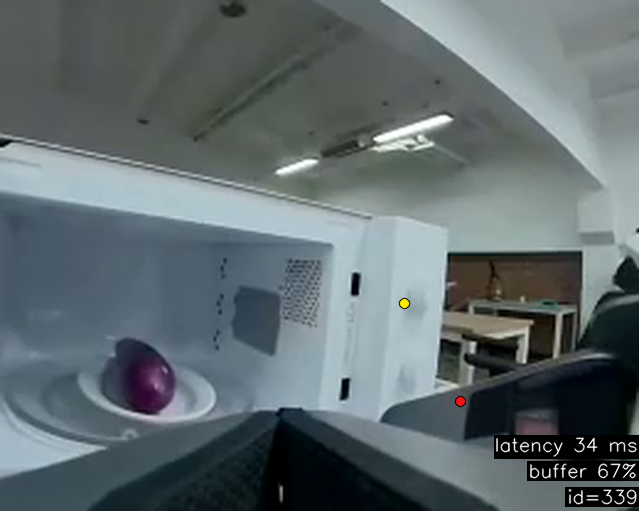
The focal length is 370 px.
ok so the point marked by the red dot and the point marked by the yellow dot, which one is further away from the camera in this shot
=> The point marked by the yellow dot.
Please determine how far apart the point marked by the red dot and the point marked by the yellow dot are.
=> 0.22 meters.
